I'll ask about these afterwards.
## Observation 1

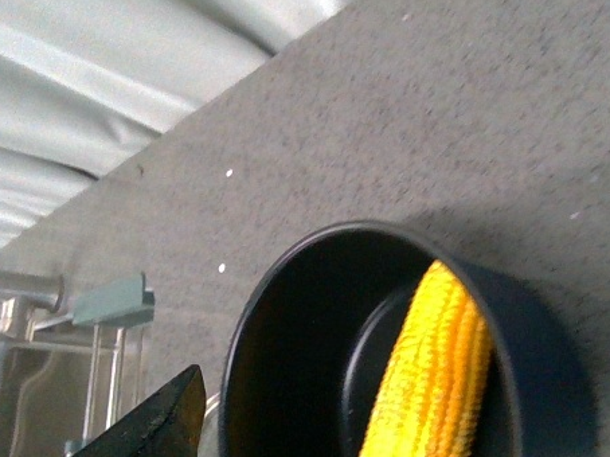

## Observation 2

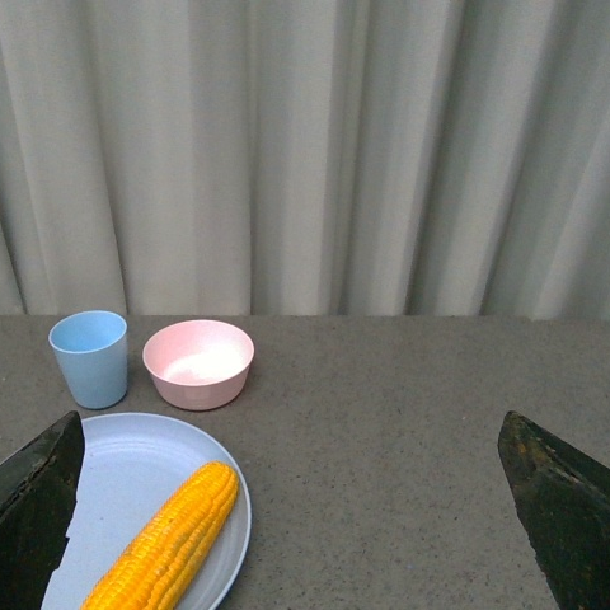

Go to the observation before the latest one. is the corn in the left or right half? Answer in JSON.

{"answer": "right"}

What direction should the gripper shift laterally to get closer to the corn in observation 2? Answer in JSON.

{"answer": "left"}

